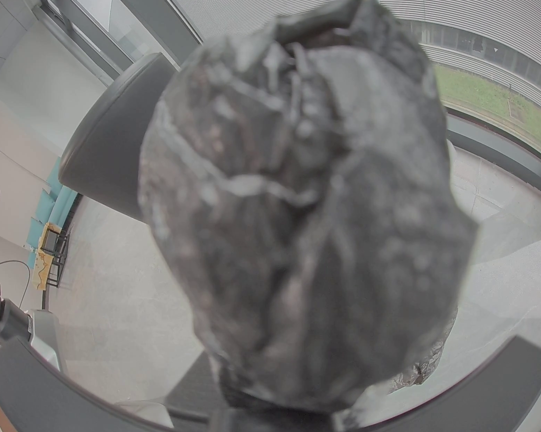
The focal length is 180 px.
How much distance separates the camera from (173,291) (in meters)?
0.566

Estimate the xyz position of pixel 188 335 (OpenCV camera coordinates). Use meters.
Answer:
(-0.251, 0.378, 0.482)

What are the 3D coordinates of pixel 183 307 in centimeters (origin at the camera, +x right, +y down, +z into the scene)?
(-27.5, 30.1, 52.1)

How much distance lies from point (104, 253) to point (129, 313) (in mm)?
613

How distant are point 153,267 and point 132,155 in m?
0.604

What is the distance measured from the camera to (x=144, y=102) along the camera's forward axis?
19.5 centimetres

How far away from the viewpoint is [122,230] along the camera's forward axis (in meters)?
0.914

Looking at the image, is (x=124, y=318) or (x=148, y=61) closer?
(x=148, y=61)

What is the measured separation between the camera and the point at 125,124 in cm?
18.7

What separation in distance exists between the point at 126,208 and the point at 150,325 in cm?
57.0

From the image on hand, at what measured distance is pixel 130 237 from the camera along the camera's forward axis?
2.732ft

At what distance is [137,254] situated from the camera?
2.460 ft

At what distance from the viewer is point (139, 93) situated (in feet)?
0.606

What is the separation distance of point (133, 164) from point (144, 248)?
681mm

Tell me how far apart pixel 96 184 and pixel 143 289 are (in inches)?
25.16

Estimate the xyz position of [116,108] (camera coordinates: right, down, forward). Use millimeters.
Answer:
(-206, -139, 167)

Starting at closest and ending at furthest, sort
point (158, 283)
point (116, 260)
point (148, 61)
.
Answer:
point (148, 61), point (158, 283), point (116, 260)

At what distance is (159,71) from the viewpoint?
0.640ft

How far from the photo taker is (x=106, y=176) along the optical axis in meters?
0.201

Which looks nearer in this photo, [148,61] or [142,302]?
[148,61]

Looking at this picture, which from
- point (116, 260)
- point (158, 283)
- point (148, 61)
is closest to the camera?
point (148, 61)

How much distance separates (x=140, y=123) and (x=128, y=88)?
0.177 ft
